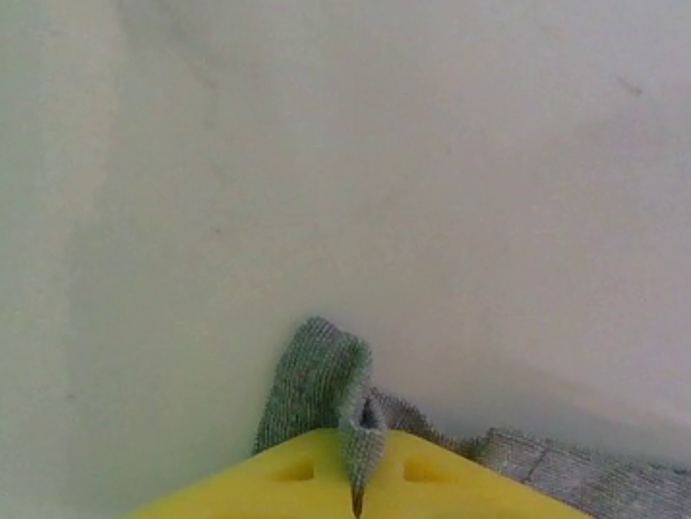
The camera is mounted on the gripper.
Measured in 3D, the distance from pixel x=362, y=198 to pixel x=575, y=200 is 2.5 centimeters.
The depth at pixel x=167, y=91 is 8.0 centimeters.
Pixel x=221, y=254 appears at a camera distance of 8.6 centimeters.
In this image, the depth of pixel x=4, y=359 is roughly 8.8 centimeters.
In this image, the depth of pixel x=484, y=14 is roughly 8.0 centimeters.
The range from the camera to pixel x=362, y=198 is 8.5 centimeters.
